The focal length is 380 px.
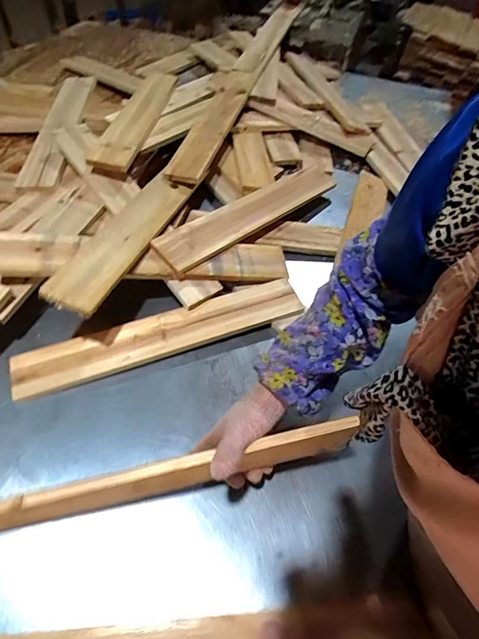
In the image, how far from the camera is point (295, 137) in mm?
1018

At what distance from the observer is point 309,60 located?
1146 millimetres

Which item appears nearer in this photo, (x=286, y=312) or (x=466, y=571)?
(x=466, y=571)

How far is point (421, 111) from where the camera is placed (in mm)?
1171

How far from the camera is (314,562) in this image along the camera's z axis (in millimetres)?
490

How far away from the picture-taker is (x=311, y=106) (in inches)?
40.23

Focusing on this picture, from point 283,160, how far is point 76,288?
637mm

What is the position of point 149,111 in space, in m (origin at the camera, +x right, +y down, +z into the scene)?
(-0.200, -0.460, 0.848)

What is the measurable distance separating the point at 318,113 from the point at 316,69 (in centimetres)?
25.9

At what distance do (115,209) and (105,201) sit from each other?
25 millimetres

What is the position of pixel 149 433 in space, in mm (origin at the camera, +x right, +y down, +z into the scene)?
(-134, 170, 572)

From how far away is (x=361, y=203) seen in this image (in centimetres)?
85.9

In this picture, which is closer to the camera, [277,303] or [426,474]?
[426,474]

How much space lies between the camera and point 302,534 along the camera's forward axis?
0.511 meters

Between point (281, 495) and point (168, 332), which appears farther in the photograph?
point (168, 332)

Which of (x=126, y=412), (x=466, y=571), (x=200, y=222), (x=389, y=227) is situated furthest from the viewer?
(x=200, y=222)

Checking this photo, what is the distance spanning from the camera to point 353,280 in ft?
1.476

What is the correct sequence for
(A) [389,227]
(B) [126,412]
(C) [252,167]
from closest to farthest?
(A) [389,227] < (B) [126,412] < (C) [252,167]

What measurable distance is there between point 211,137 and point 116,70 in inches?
22.06

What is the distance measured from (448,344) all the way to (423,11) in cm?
202.0

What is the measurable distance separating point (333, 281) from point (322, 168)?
1.826 feet

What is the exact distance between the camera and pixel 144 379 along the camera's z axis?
0.631 metres

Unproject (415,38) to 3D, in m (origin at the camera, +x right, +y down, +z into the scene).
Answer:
(0.741, -1.186, 1.615)
